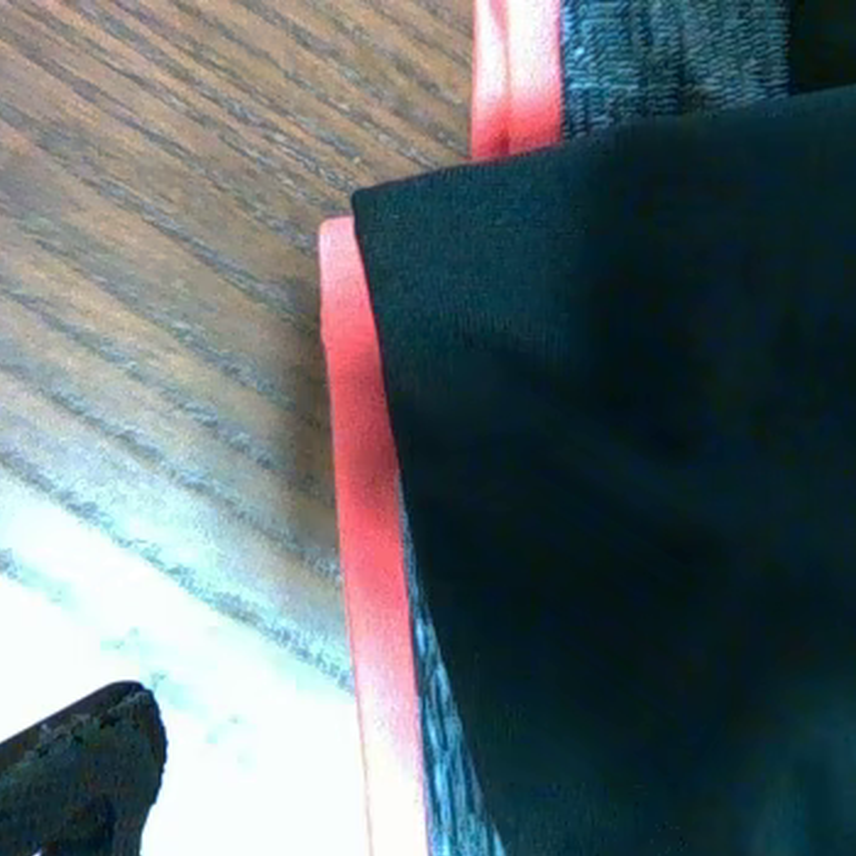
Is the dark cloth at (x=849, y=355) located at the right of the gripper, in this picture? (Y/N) Y
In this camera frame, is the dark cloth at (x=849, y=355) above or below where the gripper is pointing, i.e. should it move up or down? up
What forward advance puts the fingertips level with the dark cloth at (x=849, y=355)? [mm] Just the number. 57
